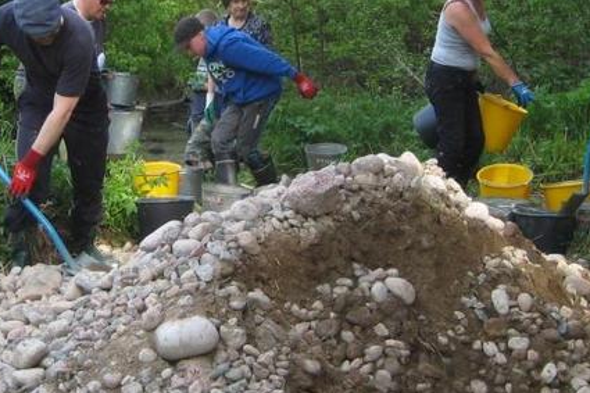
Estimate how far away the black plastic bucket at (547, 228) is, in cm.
593.0
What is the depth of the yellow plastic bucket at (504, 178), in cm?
651.2
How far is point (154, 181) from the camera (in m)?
7.22
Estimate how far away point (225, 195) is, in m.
7.10
